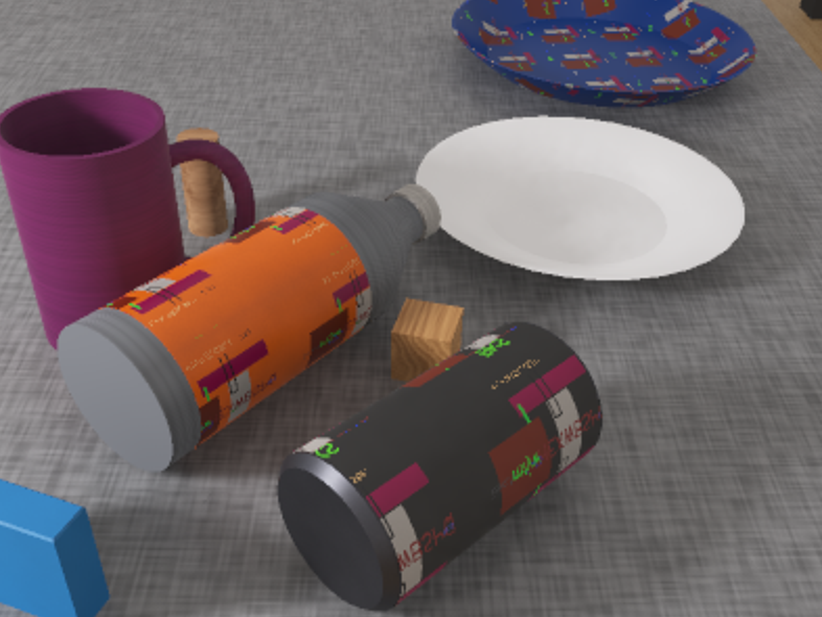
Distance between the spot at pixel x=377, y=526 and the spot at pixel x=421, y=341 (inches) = 5.6
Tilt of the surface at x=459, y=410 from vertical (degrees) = 76
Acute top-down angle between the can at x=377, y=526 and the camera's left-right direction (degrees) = 44
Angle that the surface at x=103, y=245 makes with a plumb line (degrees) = 0
